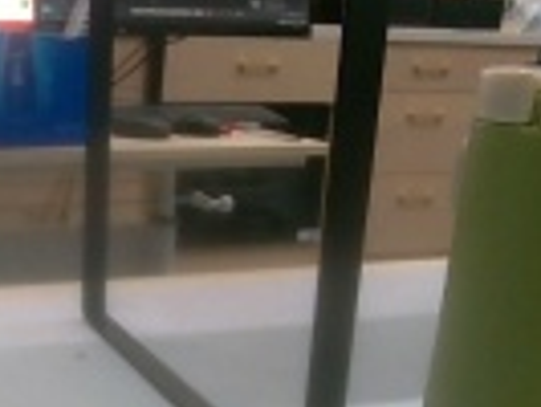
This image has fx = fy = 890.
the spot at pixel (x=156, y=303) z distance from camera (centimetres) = 44.4
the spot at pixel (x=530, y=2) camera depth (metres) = 3.545
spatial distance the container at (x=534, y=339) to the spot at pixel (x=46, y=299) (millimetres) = 350
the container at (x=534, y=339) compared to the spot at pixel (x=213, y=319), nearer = container at (x=534, y=339)
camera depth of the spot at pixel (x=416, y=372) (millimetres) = 382
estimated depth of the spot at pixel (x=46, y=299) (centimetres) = 44.1
